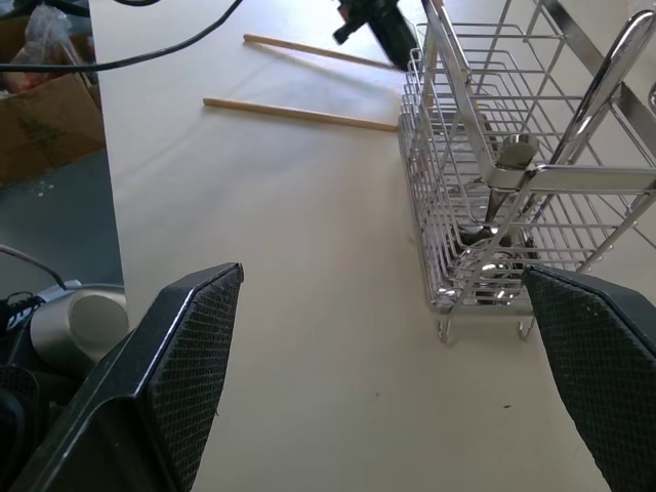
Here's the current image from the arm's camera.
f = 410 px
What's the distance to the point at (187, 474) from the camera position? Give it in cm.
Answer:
~6.7cm
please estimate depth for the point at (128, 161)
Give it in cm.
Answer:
~37.6cm
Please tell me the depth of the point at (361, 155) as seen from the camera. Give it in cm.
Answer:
~37.9cm
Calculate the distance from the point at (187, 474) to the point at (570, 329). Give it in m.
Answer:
~0.077m
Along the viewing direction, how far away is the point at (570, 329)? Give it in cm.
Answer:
~8.1cm
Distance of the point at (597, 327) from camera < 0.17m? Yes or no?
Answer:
Yes
